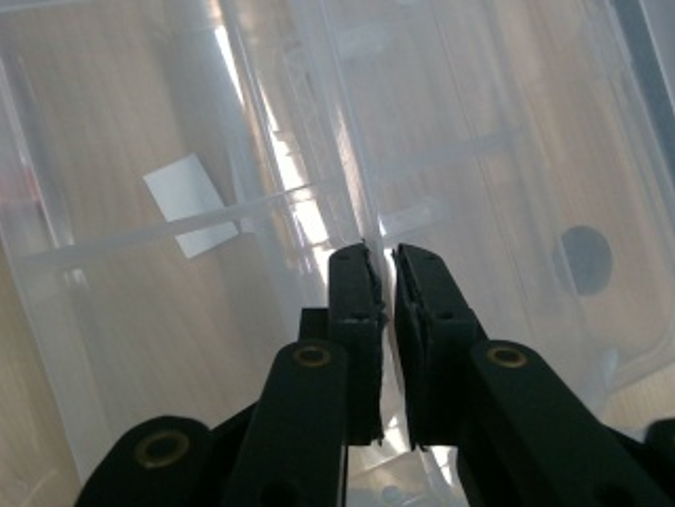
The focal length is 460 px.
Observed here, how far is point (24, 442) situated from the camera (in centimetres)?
23.4

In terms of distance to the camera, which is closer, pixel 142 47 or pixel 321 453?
pixel 321 453

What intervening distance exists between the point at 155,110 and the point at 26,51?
70 millimetres

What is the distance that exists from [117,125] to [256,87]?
3.13 inches

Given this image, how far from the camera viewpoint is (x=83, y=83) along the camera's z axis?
0.798 feet

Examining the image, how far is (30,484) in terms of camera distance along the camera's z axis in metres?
0.233

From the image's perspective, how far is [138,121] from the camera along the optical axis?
0.249m

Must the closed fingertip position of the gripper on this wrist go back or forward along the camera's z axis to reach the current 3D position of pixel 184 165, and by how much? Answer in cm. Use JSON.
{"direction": "forward", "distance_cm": 14.3}

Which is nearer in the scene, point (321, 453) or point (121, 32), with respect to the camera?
point (321, 453)

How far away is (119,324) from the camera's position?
246 mm

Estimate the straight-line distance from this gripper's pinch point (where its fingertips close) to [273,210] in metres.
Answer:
0.161

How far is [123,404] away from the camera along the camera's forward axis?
0.242 metres

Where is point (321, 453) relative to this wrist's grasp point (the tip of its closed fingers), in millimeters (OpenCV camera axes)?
(-12, 17, -60)

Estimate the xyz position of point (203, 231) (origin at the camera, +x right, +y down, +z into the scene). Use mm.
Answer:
(-75, -12, 257)

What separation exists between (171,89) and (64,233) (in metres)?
0.097

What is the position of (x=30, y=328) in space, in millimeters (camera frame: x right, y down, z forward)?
(-159, 39, 237)

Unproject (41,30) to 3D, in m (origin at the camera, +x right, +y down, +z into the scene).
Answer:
(-0.158, -0.119, 0.243)

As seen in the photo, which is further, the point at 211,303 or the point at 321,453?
the point at 211,303

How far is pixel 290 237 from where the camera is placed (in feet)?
0.871

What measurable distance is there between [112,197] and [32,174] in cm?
4.1

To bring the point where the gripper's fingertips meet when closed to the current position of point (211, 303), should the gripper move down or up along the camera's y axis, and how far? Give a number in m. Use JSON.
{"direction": "down", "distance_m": 0.021}

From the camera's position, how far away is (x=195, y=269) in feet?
0.845

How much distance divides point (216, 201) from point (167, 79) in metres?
0.073

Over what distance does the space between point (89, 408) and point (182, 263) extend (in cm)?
8.9

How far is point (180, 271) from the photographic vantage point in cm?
25.6
